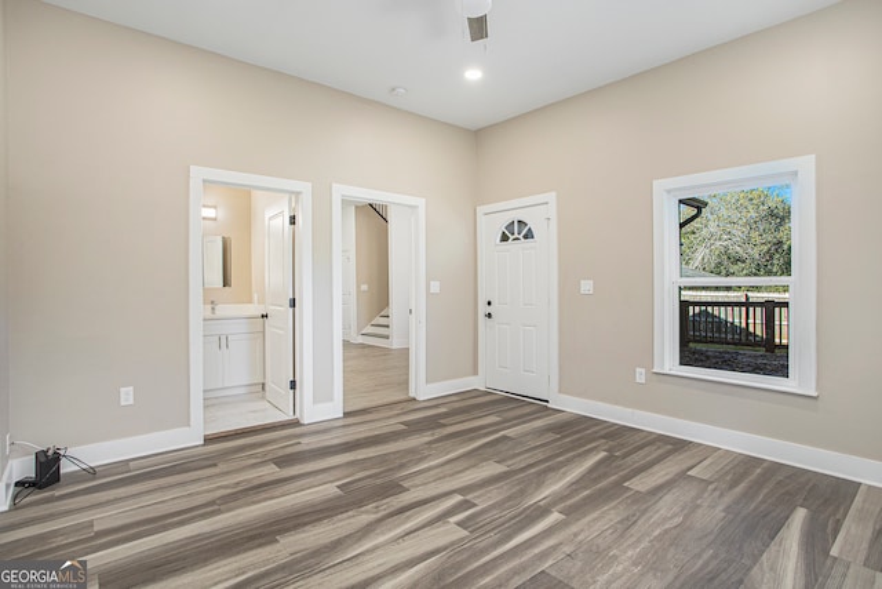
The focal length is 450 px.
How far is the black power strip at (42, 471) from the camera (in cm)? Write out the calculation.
Opposite edges: (15, 481), (60, 481)
True span ≈ 27.4 cm
Span in pixels = 60 - 15 = 45 px
Distance = focal length × true span / span in pixels = 450 × 27.4 / 45 = 274.0 cm
